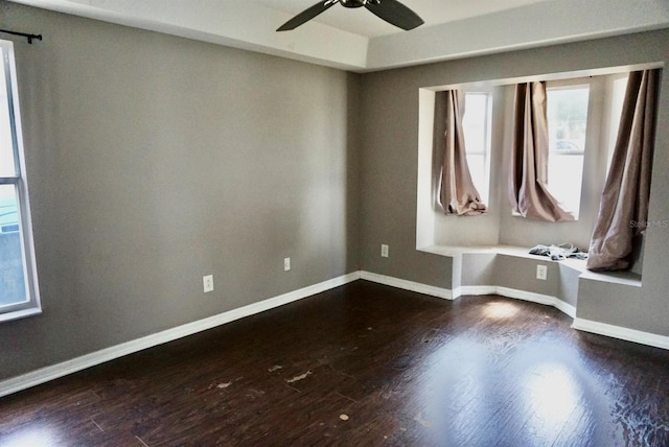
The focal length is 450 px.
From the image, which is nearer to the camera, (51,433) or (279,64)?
(51,433)

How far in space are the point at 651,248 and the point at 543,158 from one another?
4.67 feet

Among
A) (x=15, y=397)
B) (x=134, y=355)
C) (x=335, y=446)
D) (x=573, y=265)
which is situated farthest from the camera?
(x=573, y=265)

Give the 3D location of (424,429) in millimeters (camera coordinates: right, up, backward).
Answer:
(464, -1059, -2324)

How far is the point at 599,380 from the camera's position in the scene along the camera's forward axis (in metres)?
2.82

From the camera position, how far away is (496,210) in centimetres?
479

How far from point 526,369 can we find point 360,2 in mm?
2445

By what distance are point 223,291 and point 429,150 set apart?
2.44 m

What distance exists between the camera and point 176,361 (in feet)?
10.0

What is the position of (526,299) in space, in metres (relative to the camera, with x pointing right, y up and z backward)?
(1.82, -0.72, -4.30)

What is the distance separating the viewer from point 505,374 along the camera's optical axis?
2.89 metres

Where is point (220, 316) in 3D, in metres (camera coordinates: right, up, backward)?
(-0.94, -0.77, -3.72)

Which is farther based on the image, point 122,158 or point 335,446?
point 122,158

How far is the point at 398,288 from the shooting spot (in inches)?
186

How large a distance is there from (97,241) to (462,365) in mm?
2536

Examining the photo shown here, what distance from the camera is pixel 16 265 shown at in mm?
2730

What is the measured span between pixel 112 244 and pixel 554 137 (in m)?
4.01

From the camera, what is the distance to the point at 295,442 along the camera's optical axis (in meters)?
2.22

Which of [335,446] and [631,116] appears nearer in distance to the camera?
[335,446]

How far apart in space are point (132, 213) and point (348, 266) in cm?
246

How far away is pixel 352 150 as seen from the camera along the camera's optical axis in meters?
4.82

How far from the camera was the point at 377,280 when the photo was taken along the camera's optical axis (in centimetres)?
494

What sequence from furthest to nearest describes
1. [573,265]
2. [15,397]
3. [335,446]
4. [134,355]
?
[573,265], [134,355], [15,397], [335,446]
